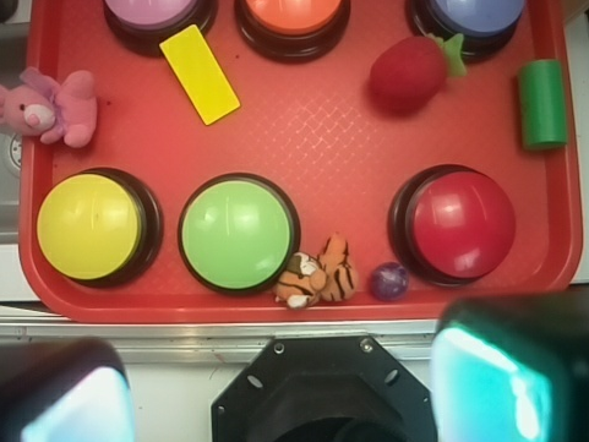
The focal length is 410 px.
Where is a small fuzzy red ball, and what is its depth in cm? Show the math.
Pixel: (409, 74)
Edge pixels: (377, 105), (437, 45)
Apparent size = √((437 - 377)² + (105 - 45)²) = 85 px
Physical size ≈ 5.7 cm
Distance from the camera = focal length · physical size / apparent size = 410 · 5.7 / 85 = 27.5 cm
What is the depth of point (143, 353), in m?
0.29
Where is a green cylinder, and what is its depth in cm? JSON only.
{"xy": [545, 103], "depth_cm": 28.2}
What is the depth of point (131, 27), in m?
0.29
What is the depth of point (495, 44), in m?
0.30
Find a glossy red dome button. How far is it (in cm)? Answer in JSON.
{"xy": [458, 223], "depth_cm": 26.7}
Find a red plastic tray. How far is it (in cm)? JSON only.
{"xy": [307, 153], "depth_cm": 30.7}
